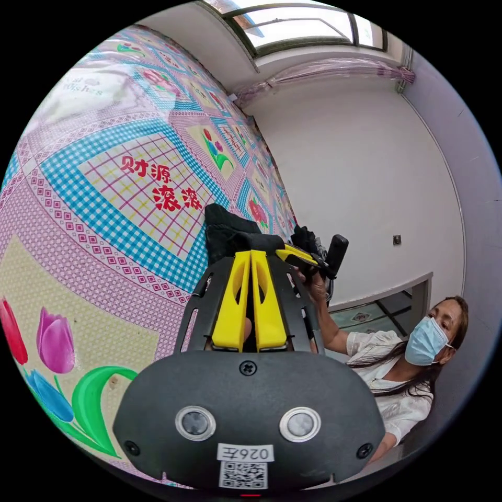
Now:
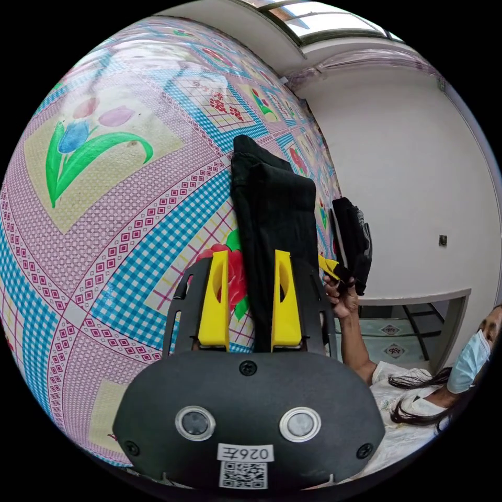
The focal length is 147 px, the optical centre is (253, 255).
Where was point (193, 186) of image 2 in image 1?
hidden
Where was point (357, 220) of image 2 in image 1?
[316, 249]
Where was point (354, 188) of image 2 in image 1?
[306, 206]
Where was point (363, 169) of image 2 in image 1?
[313, 186]
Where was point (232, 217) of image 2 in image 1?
hidden
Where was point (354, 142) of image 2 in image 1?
[303, 159]
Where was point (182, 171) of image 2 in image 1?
hidden
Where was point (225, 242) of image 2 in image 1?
hidden
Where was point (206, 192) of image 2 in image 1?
hidden
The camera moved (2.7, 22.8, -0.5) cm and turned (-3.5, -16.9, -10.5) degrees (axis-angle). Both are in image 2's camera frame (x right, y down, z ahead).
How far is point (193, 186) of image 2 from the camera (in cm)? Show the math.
Same point in image 1: hidden, so can't triangulate
Depth: about 18.1 cm
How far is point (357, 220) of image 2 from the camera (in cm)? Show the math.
Same point in image 1: (316, 249)
Lens distortion: too large to triangulate
Depth: about 77.1 cm
